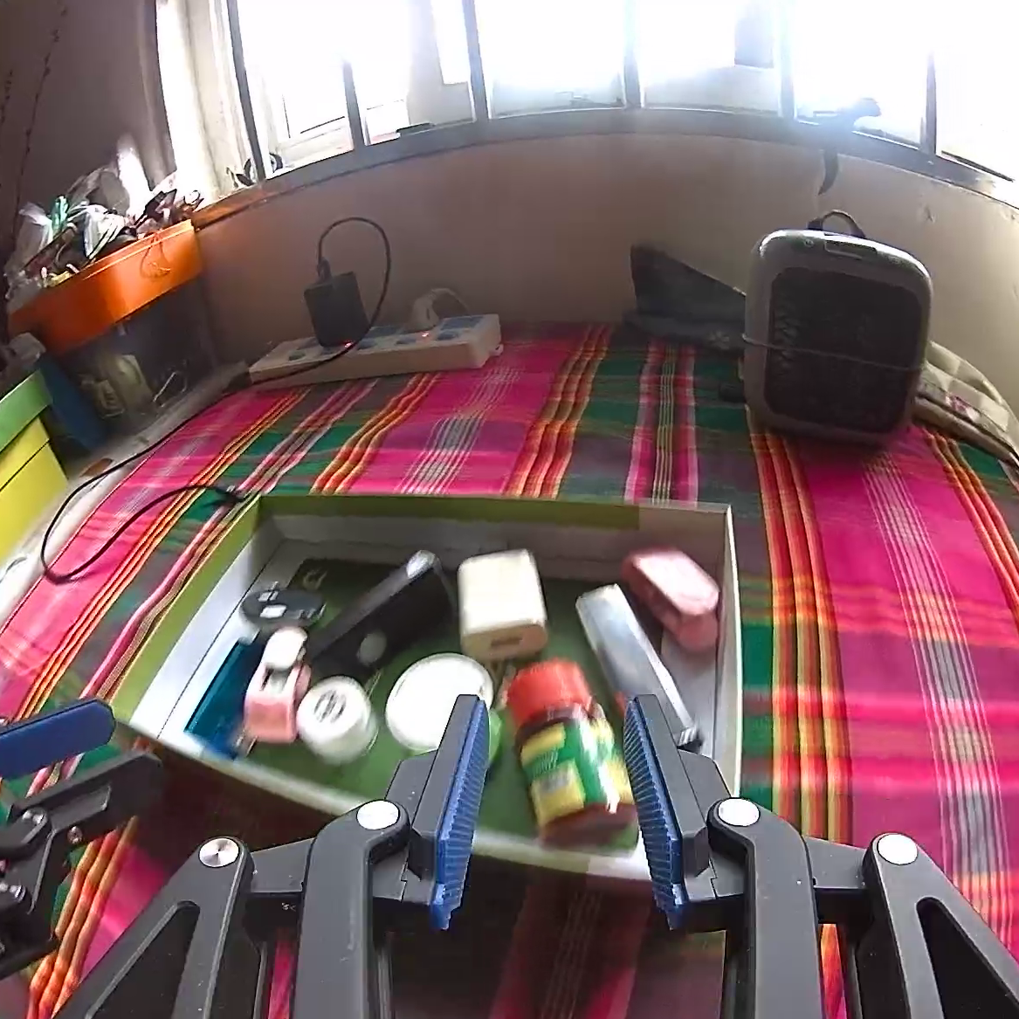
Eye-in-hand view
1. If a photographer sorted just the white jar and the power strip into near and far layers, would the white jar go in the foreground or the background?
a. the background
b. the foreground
b
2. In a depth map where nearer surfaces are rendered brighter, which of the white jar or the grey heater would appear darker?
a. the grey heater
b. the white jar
a
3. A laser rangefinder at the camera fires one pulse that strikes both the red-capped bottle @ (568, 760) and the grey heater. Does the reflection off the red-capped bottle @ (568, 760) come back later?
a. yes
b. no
b
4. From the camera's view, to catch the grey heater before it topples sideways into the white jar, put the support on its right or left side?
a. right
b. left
b
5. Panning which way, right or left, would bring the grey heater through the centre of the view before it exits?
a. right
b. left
a
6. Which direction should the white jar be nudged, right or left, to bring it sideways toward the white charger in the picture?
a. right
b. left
a
